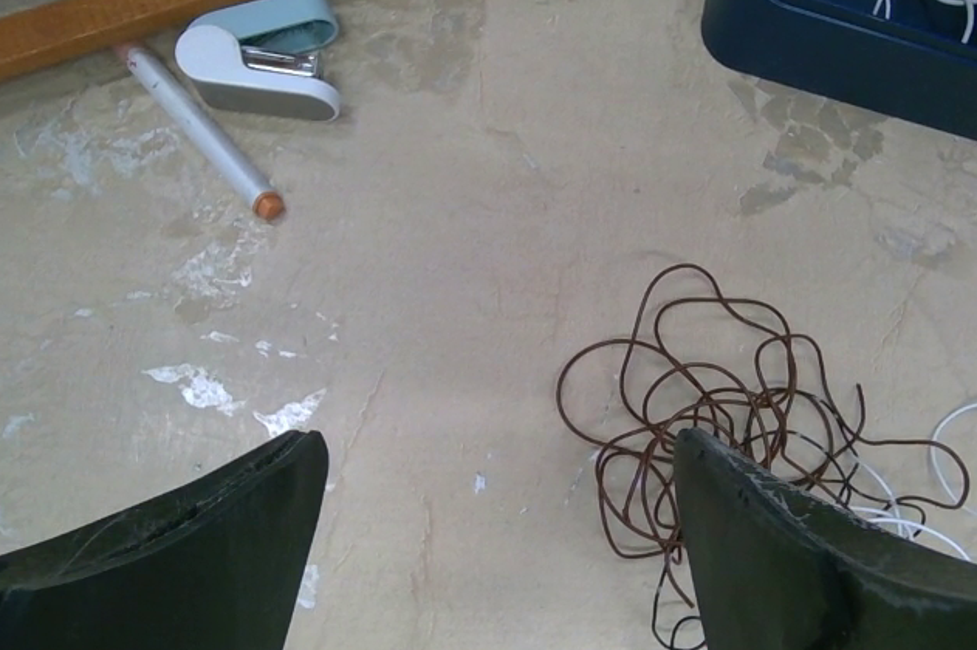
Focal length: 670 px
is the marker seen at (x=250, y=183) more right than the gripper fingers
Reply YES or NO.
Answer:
NO.
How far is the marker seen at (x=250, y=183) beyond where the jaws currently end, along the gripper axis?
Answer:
16.0 cm.
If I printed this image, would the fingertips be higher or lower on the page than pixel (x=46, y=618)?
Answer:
Higher.
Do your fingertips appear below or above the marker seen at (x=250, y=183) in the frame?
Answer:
Below.
